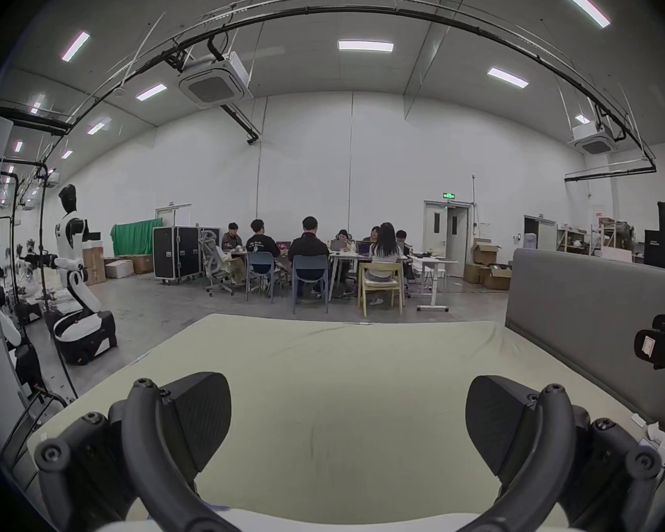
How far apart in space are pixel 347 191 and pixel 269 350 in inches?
212.87

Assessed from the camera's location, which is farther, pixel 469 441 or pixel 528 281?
pixel 528 281

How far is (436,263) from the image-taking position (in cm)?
293.9

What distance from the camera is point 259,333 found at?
1.18 m

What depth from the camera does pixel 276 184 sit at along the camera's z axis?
232.81 inches

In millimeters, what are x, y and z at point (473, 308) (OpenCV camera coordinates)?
(2289, 701, 3168)

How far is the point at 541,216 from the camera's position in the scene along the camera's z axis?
536.4 centimetres

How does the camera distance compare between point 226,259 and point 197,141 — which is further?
point 197,141

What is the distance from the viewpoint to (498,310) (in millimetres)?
2962

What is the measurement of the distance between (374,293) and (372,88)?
586.5cm

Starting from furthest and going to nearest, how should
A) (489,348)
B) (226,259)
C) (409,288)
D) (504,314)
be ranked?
(409,288), (226,259), (504,314), (489,348)

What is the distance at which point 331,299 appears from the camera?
3816 mm

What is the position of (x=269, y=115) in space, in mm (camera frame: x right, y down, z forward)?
(-1957, -4477, 5668)

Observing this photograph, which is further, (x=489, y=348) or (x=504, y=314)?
(x=504, y=314)

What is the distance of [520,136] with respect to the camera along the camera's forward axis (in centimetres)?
502.6

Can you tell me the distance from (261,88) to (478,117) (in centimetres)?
671.5

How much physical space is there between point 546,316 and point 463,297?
3.49 metres

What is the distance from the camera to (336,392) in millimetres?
698

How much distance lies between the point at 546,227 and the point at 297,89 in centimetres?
942.2

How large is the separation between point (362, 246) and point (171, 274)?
4.17m

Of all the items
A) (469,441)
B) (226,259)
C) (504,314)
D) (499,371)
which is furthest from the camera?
(226,259)

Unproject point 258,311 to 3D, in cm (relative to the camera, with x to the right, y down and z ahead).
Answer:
(-103.6, 62.9, 300.7)

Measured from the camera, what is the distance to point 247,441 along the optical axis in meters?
0.46
